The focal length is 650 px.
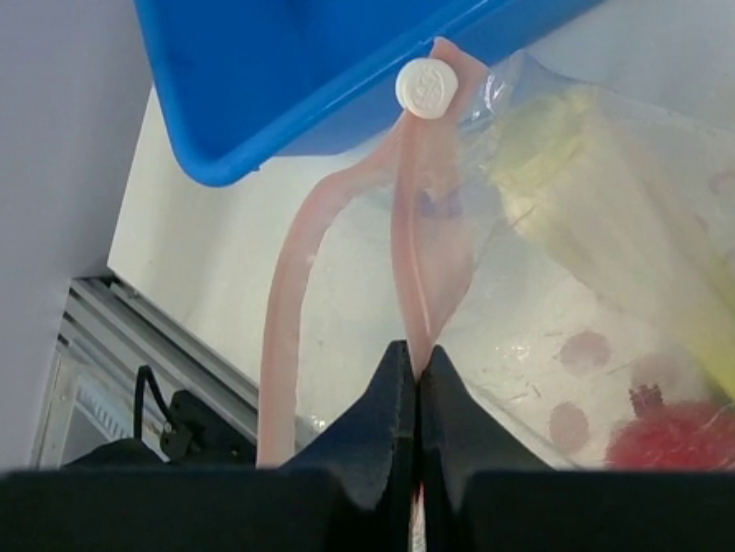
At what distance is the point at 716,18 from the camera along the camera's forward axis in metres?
0.34

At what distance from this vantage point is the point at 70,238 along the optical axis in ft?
2.36

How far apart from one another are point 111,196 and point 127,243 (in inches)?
3.14

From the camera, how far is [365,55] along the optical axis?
1.604 ft

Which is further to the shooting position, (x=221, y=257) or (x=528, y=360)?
(x=221, y=257)

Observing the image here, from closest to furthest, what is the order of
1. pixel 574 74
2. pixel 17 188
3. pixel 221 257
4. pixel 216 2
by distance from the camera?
pixel 574 74 < pixel 216 2 < pixel 221 257 < pixel 17 188

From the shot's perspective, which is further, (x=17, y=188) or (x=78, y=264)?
(x=78, y=264)

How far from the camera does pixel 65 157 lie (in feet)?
2.20

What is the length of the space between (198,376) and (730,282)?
0.47 metres

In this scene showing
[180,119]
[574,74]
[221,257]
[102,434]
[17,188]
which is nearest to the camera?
[574,74]

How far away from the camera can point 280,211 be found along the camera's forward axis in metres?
0.55

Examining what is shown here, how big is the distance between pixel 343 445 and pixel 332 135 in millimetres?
357

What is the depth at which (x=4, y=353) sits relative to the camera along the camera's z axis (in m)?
0.72

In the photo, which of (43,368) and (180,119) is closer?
(180,119)

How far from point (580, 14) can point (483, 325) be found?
0.21m

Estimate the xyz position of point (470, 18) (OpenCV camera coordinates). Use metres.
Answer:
(0.050, -0.123, 0.305)

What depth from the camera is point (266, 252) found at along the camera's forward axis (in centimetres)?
56.3

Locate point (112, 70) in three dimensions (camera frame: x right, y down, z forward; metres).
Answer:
(-0.252, -0.205, 0.662)

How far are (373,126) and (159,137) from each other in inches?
11.20

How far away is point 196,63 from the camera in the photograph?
0.45 metres

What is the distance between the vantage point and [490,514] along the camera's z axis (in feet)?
0.12

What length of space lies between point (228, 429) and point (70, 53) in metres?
0.38

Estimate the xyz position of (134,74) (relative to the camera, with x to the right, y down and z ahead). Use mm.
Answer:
(-238, -206, 681)
